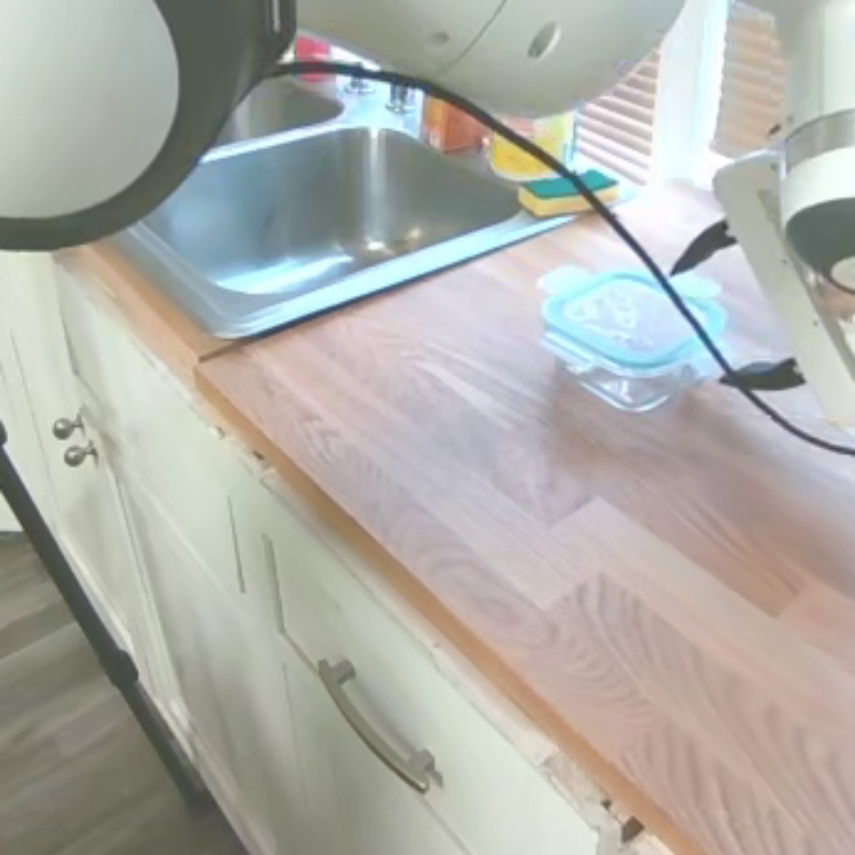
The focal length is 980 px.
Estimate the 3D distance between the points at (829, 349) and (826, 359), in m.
0.008
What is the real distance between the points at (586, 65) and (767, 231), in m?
0.359
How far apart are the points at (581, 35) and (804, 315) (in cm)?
38.7
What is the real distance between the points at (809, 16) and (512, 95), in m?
0.229
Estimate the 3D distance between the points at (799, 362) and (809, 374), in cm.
1.1
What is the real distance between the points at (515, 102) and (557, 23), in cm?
3.5
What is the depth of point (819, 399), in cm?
65.9
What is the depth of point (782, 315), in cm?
66.1
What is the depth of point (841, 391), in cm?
64.0
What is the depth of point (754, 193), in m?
0.644
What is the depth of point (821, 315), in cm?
63.5
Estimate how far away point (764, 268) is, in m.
0.659
